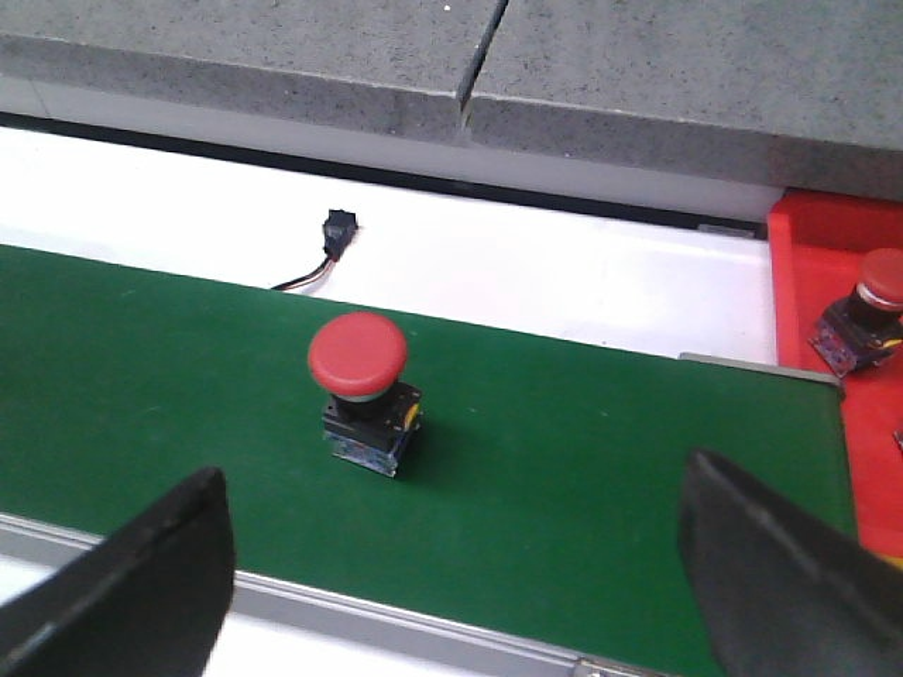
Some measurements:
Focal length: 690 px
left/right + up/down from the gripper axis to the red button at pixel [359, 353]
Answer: Left 3.6 centimeters / down 2.9 centimeters.
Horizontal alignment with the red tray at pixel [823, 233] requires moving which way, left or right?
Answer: Right.
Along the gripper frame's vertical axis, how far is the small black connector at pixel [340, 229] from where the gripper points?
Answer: Down 4.0 centimeters.
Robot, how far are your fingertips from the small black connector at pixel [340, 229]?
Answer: 39.7 centimeters.
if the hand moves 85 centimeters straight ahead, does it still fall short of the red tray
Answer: Nope.
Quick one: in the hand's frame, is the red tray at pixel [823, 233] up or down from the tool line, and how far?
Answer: Down 3.9 centimeters.
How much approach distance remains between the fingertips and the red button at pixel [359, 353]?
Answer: 13.5 centimeters.
